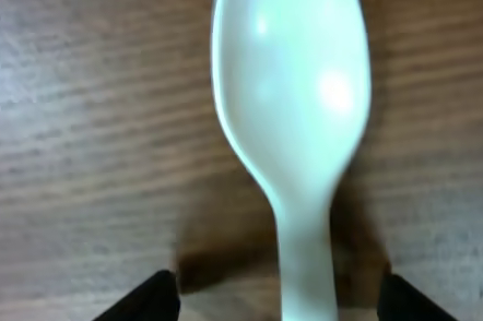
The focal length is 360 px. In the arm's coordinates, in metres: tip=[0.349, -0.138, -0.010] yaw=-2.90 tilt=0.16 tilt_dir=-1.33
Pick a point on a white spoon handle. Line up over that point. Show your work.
White spoon handle: at (308, 296)
Spot straight below the gripper: (276, 288)
Error right in the image ~ 0.008 m
Error up in the image ~ 0.002 m
Image right, in the arm's axes = (cos(yaw), sin(yaw)) = (cos(-2.90), sin(-2.90)) = (-0.971, -0.239)
Image up, in the arm's axes = (-sin(yaw), cos(yaw)) = (0.239, -0.971)
Move = error right * image right + error up * image up = 0.008 * (-0.971, -0.239) + 0.002 * (0.239, -0.971) = (-0.007, -0.004) m
Target = tip + move = (0.349, -0.138) + (-0.007, -0.004) = (0.342, -0.142) m
Length of the move = sqrt((-0.007)**2 + (-0.004)**2) = 0.008 m
Lined up before the move (within 0.02 m)? 0.008 < 0.02, so yes
